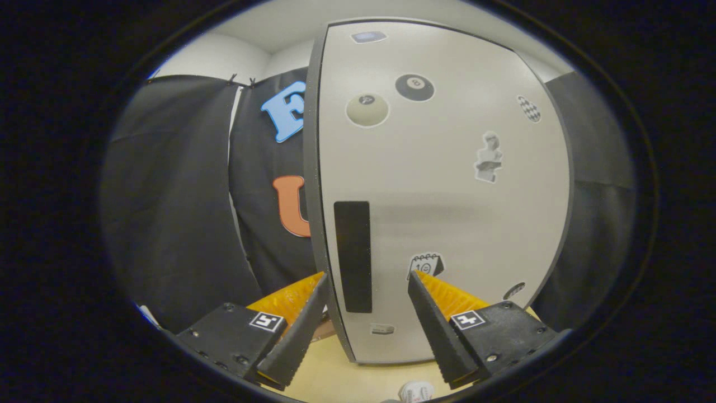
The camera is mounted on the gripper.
Question: Compute the depth of the tall black handle strip at pixel <353, 256> in camera coordinates. Use cm. Round it. Spell it out.
Answer: twenty centimetres

Question: What depth does the camera see the spot at <442, 242> at? Use cm. Round it. Spell it out.
Answer: nineteen centimetres

Question: Find the distance between the shoe cabinet door at pixel <448, 212> and the camera. Use cm. Round it. Spell it out.
Answer: eighteen centimetres

Question: Depth of the spot at <502, 206> from the viewer? Use cm. Round it. Spell it out.
Answer: seventeen centimetres

Question: Is the spot at <298, 169> further away from the camera than the spot at <344, 193>? Reply YES or NO.
Answer: YES

Question: Now find how far the shoe cabinet door at pixel <448, 212> is from the tall black handle strip at pixel <353, 256>. Use cm. Round it. Spell it out.
Answer: twelve centimetres

